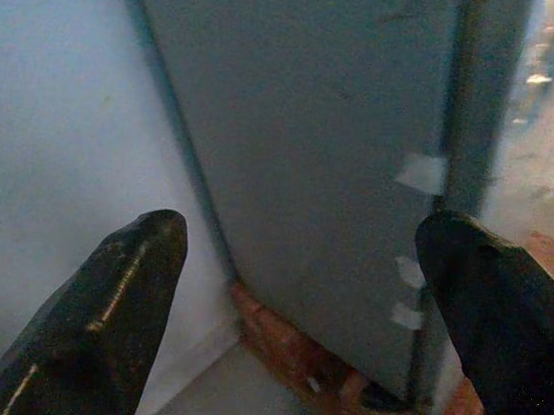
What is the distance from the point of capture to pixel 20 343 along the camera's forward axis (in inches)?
2.32

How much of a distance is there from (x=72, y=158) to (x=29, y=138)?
5.8cm

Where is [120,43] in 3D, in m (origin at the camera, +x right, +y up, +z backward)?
(-0.216, 0.227, -0.520)

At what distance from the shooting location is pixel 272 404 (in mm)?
819

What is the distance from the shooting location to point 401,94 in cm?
29.2

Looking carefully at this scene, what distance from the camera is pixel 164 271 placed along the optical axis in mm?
85

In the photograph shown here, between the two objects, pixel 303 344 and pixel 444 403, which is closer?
pixel 444 403

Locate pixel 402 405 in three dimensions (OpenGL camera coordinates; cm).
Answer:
(19.9, -31.5, -58.7)

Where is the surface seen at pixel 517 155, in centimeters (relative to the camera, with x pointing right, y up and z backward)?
(19.4, 4.2, -29.9)

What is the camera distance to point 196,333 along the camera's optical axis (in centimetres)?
85.1

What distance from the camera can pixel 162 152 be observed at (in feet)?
2.042

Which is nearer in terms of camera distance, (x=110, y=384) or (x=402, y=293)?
(x=110, y=384)

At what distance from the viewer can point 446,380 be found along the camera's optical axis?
493 millimetres

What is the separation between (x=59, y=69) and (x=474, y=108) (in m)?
0.487

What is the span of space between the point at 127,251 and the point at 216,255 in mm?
742

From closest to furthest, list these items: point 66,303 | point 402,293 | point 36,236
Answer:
point 66,303
point 402,293
point 36,236

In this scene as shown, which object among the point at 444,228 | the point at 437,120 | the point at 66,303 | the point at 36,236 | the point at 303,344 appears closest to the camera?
the point at 66,303

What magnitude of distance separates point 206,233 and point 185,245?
0.671 metres

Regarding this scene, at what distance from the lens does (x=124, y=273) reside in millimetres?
68

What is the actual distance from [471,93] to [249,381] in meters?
0.802

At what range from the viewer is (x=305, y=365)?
767mm

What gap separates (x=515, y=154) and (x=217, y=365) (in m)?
0.817

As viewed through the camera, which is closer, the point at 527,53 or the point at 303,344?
the point at 527,53
